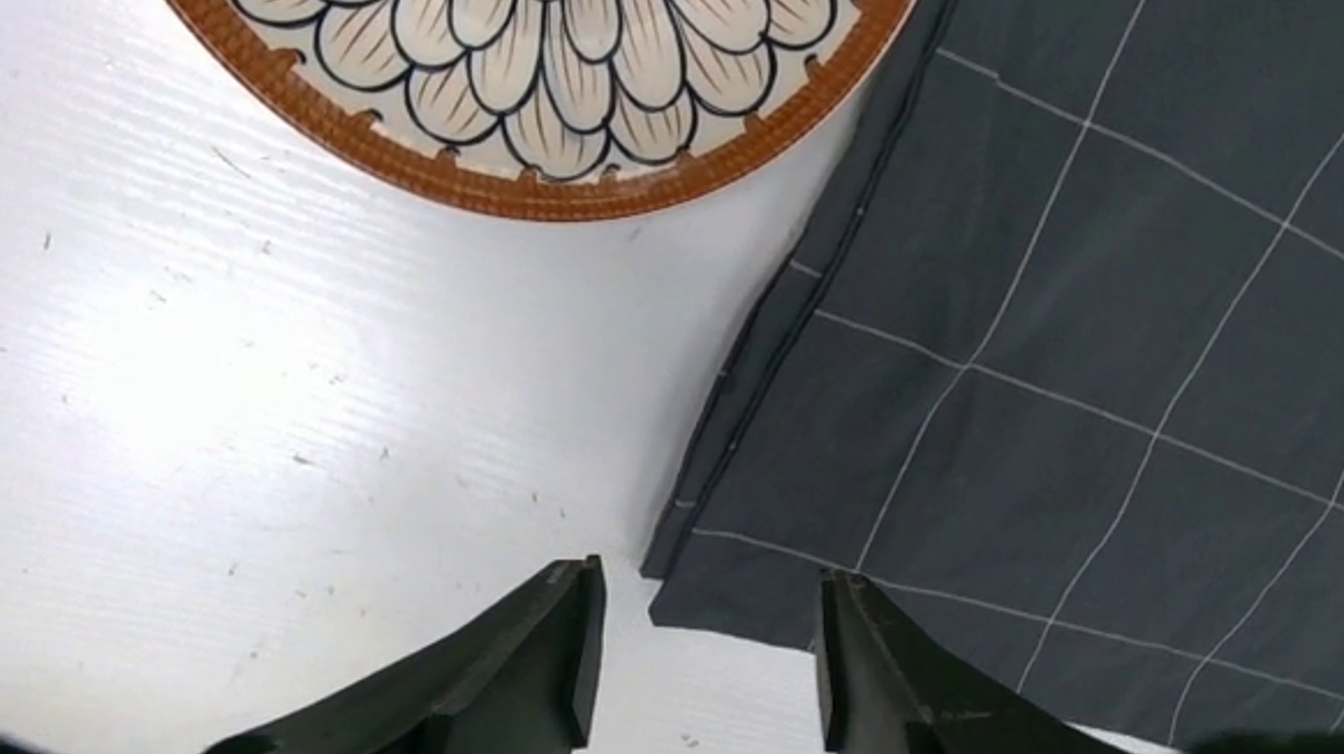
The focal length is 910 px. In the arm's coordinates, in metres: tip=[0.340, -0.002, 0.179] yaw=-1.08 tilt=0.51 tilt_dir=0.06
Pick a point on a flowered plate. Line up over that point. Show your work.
Flowered plate: pixel (526, 70)
Where the gripper would land: (610, 333)
Error right in the image: about -0.021 m
Error up in the image: about 0.078 m
Image right, in the arm's axes = (cos(yaw), sin(yaw)) = (cos(-1.08), sin(-1.08)) = (0.471, -0.882)
Image up, in the arm's axes = (-sin(yaw), cos(yaw)) = (0.882, 0.471)
Move = error right * image right + error up * image up = -0.021 * (0.471, -0.882) + 0.078 * (0.882, 0.471) = (0.059, 0.055) m
Goal = tip + move = (0.340, -0.002) + (0.059, 0.055) = (0.399, 0.053) m
Length of the move = sqrt(0.059^2 + 0.055^2) = 0.081 m
Lined up before the move (within 0.02 m)? 0.081 >= 0.02, so no
